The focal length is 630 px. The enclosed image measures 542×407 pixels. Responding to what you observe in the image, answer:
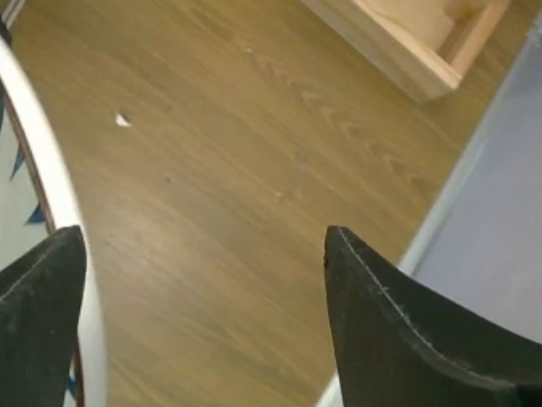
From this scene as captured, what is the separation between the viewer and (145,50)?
51.4 centimetres

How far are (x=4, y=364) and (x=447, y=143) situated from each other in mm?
567

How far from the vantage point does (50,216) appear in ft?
0.532

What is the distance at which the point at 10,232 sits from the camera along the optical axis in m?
0.228

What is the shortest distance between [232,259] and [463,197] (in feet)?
0.811

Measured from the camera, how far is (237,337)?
1.703 ft

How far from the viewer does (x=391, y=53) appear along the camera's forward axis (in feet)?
1.850

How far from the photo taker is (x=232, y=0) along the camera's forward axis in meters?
0.547

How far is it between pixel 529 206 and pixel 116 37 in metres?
0.381

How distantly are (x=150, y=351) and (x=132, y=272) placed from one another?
62mm

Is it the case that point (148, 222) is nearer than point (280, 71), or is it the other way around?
point (148, 222)

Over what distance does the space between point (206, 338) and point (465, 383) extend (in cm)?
46.1

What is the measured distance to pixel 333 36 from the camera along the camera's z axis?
1.905 ft

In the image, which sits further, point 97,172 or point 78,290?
point 97,172

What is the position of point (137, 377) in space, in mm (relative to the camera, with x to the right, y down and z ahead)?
(-103, 132, 487)

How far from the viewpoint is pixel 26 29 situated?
0.481 metres

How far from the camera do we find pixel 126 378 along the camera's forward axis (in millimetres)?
484

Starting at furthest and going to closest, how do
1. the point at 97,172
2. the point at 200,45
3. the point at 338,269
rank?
1. the point at 200,45
2. the point at 97,172
3. the point at 338,269

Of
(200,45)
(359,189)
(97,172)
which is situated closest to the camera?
(97,172)

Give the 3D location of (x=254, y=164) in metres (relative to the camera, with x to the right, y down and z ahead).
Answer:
(-0.014, -0.033, 0.540)

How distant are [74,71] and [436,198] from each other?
0.346m

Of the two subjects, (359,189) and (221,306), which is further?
(359,189)

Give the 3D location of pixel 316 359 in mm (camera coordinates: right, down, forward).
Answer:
(37, 130, 542)
